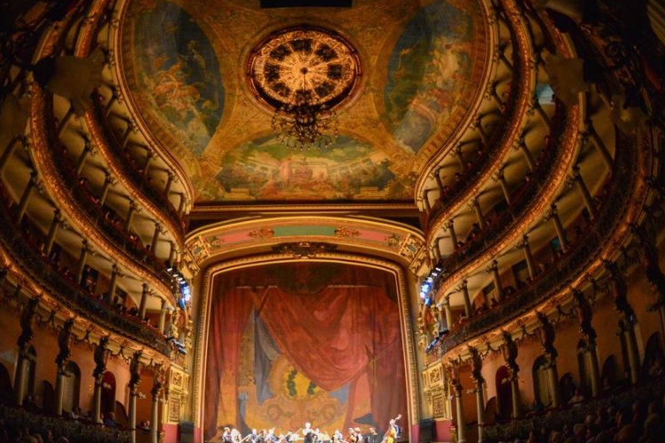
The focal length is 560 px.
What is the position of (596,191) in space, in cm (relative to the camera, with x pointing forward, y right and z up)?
(1751, 805, 91)

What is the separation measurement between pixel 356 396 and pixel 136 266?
12801 mm

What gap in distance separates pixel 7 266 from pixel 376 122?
15.0 metres

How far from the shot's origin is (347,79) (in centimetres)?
2176

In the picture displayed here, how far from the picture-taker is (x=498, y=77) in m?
18.7

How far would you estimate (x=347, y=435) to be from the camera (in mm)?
25758

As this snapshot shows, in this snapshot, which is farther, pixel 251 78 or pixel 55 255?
pixel 251 78

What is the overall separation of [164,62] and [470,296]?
15447mm

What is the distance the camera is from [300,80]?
2201cm

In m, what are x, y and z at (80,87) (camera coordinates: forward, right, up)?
(4.56, -2.08, 1.10)

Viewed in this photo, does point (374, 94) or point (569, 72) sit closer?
point (569, 72)

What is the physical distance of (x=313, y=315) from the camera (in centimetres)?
2839

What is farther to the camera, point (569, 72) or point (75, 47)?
point (75, 47)

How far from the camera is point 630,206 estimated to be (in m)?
11.9

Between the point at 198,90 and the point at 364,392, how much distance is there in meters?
15.8

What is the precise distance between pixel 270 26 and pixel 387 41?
422 cm

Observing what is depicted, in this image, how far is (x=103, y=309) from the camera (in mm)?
16807

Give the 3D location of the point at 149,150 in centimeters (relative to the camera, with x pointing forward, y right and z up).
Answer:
(2095, -691, 268)

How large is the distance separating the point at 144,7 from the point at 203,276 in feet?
48.0

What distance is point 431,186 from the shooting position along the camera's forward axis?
79.5 ft

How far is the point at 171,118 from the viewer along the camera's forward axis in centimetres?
2121

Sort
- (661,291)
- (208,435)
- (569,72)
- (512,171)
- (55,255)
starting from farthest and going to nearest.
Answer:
1. (208,435)
2. (512,171)
3. (55,255)
4. (661,291)
5. (569,72)

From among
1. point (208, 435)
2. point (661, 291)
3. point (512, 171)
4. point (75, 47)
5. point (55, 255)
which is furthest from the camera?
point (208, 435)
